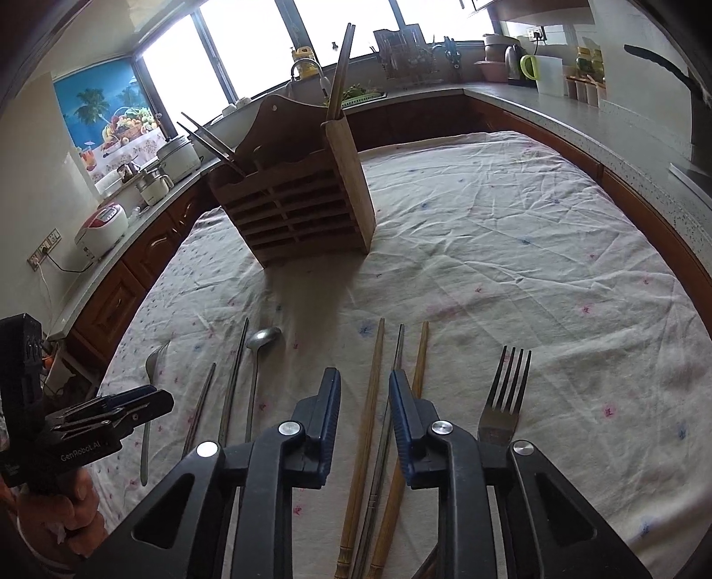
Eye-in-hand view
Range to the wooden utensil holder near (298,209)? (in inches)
The wooden utensil holder near (298,209) sits about 10.1 in away.
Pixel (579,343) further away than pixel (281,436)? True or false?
true
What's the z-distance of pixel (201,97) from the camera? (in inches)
Looks like 56.0 in.
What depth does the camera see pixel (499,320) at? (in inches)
The camera is 7.2 in from pixel (499,320).
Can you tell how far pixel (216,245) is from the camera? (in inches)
About 17.3 in.
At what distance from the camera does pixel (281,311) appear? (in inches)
It's 10.2 in away.
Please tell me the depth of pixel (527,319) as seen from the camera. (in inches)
6.9 in, roughly.
